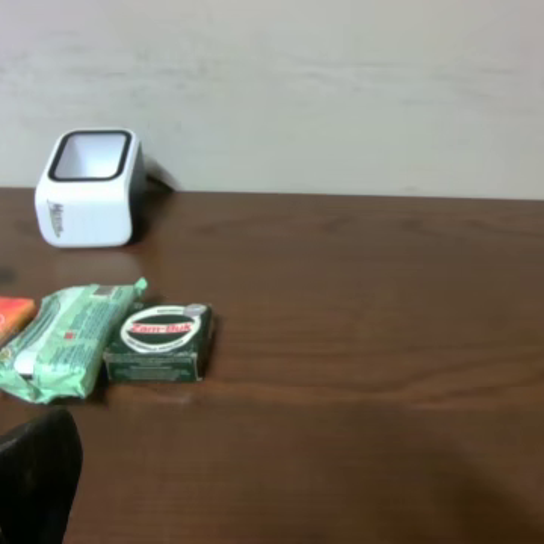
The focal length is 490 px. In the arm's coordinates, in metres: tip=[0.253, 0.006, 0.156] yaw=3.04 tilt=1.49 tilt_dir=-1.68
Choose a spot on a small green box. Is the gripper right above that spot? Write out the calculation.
Small green box: at (156, 352)
Going straight down, the gripper lands: below the picture
Gap right in the picture ≈ -0.109 m
Gap up in the picture ≈ 0.188 m
Picture right, in the arm's axes = (cos(yaw), sin(yaw)) = (cos(3.04), sin(3.04)) = (-0.995, 0.101)
Picture up, in the arm's axes = (-sin(yaw), cos(yaw)) = (-0.101, -0.995)
Move = gap right × picture right + gap up × picture up = -0.109 × (-0.995, 0.101) + 0.188 × (-0.101, -0.995) = (0.089, -0.198) m
Target = tip + move = (0.253, 0.006) + (0.089, -0.198) = (0.342, -0.192) m
Distance to move = √(0.089² + (-0.198)²) = 0.217 m
Lined up (within 0.02 m)? 0.217 ≥ 0.02, so no
